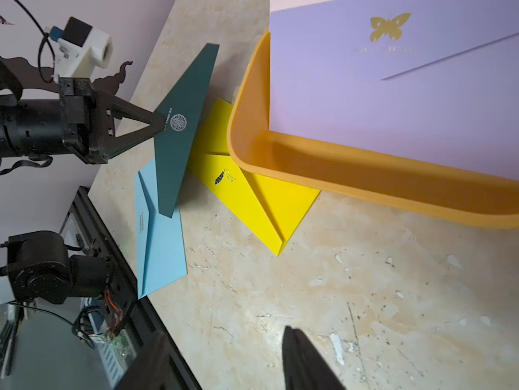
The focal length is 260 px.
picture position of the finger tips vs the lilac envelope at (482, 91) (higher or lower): Lower.
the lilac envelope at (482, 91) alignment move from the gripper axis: Right: 16.5 cm and up: 6.8 cm.
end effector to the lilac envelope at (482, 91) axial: 11.9 cm.
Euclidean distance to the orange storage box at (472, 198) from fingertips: 19.9 cm.
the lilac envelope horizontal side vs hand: Right.
